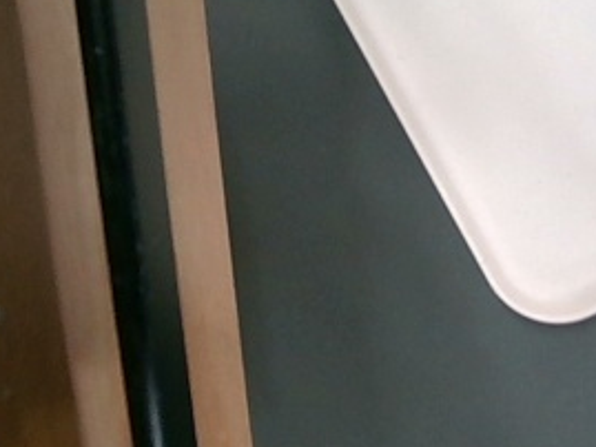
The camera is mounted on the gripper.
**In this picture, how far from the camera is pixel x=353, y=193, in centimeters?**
42.5 cm.

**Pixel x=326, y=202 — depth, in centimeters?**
43.1 cm.

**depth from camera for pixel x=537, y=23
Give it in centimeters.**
37.5 cm.

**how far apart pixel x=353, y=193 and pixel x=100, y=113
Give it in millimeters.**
276 mm.

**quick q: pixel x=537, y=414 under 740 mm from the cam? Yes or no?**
Yes.

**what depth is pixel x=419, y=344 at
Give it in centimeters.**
42.8 cm.

